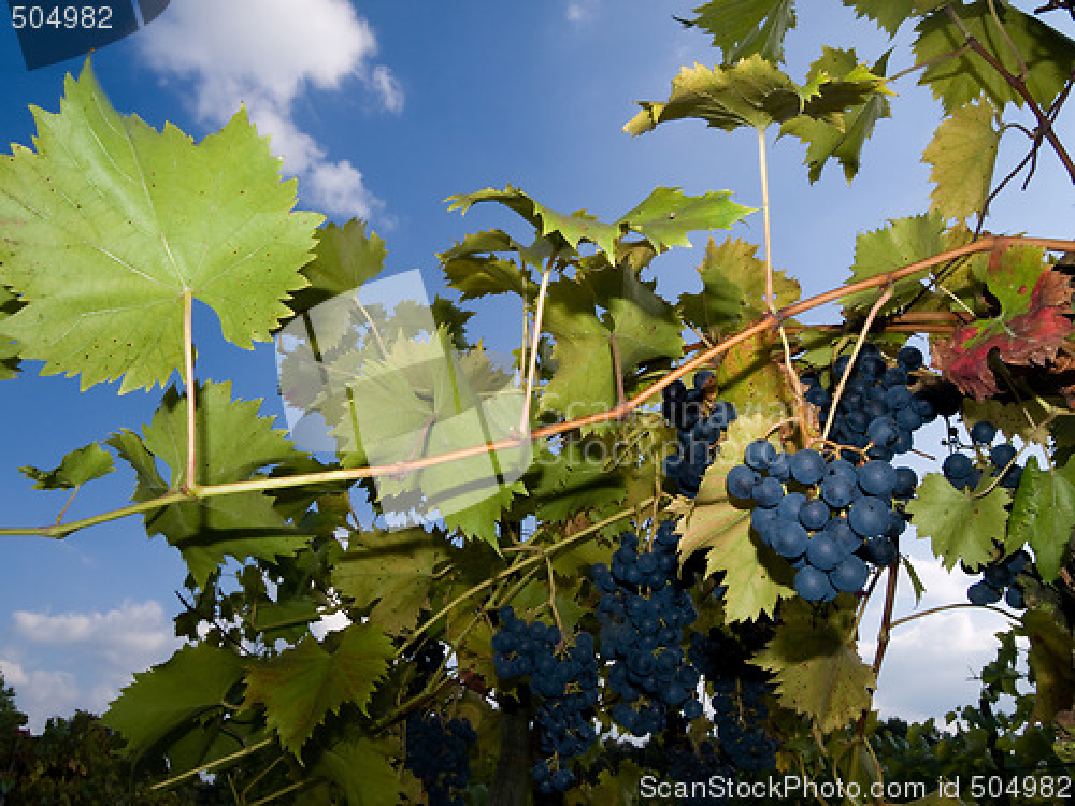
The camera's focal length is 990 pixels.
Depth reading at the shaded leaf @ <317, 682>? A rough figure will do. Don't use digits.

Seven hundred twenty-eight millimetres.

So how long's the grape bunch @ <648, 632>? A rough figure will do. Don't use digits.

One hundred forty-two millimetres.

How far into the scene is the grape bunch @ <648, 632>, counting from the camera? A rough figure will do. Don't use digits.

Seven hundred millimetres.

